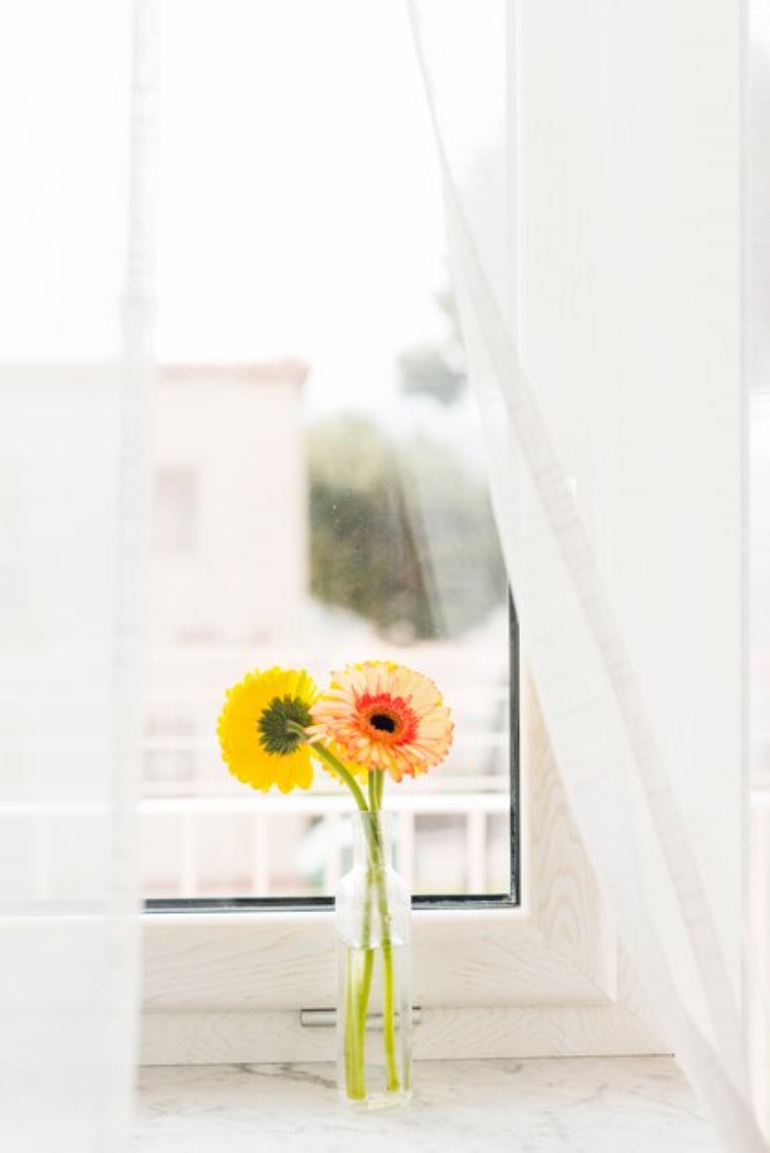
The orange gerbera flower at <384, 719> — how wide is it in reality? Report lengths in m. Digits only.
0.09
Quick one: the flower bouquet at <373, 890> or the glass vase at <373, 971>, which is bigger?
flower bouquet
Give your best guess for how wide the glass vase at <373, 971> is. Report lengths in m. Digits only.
0.05
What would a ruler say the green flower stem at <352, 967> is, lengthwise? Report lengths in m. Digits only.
0.23
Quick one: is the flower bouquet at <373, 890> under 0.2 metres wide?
yes
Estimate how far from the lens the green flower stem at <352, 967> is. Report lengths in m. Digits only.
1.55
